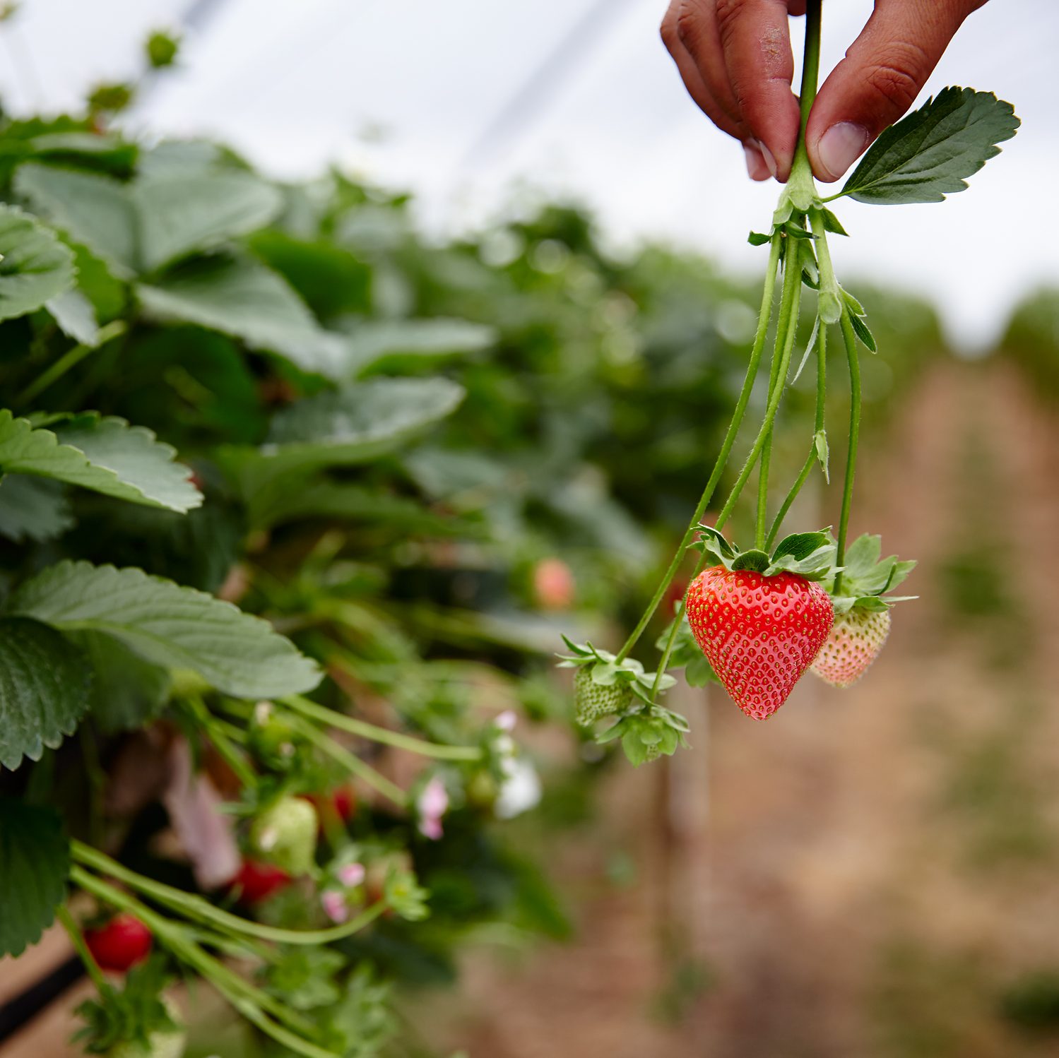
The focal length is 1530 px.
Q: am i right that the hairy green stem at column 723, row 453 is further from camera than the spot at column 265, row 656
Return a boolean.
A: false
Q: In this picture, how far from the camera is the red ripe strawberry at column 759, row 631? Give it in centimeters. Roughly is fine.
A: 35 centimeters
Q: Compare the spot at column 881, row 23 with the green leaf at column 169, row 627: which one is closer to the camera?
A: the spot at column 881, row 23
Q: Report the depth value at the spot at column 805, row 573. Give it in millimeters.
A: 356 millimeters
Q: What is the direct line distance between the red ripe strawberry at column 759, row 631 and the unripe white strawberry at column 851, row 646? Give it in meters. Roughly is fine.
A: 0.03 meters
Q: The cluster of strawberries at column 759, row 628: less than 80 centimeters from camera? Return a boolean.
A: true
